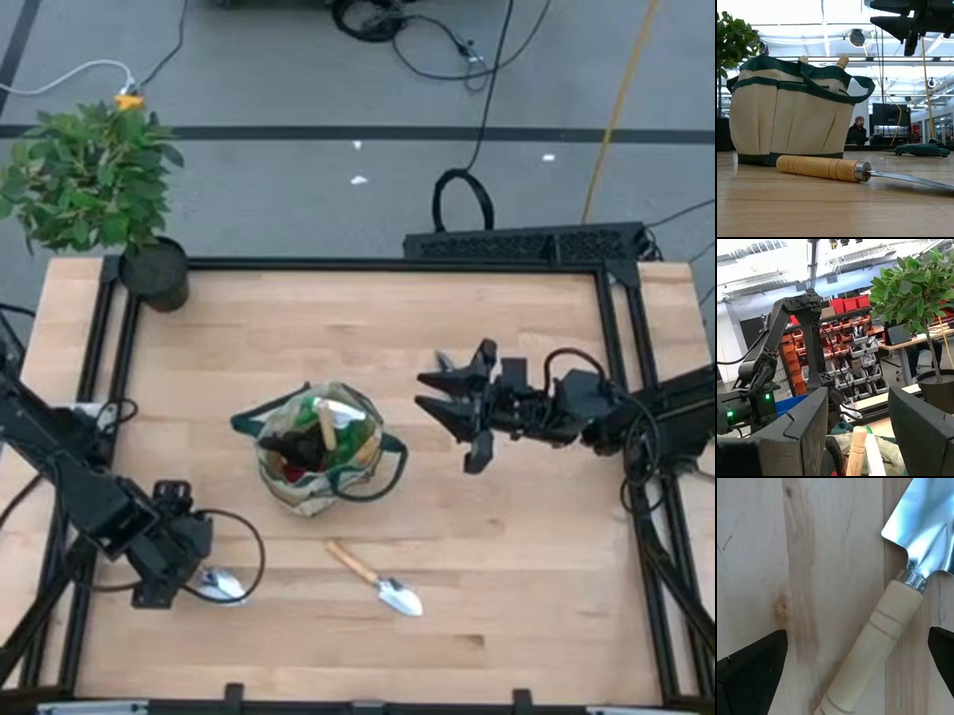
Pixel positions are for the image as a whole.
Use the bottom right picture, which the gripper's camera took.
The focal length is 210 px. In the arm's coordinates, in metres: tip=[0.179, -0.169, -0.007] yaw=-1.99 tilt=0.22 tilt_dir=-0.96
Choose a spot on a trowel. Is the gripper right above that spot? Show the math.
Trowel: pixel (913, 582)
Spot straight below the gripper: (856, 635)
Gap right in the picture ~ 0.024 m
Gap up in the picture ~ 0.028 m
Picture right, in the arm's axes = (cos(yaw), sin(yaw)) = (cos(-1.99), sin(-1.99)) = (-0.407, -0.913)
Picture up, in the arm's axes = (-sin(yaw), cos(yaw)) = (0.913, -0.407)
Move = gap right * picture right + gap up * picture up = 0.024 * (-0.407, -0.913) + 0.028 * (0.913, -0.407) = (0.016, -0.033) m
Goal = tip + move = (0.179, -0.169) + (0.016, -0.033) = (0.195, -0.202) m
Distance to move = sqrt(0.016**2 + (-0.033)**2) = 0.037 m
Lined up (within 0.02 m)? 0.037 >= 0.02, so no
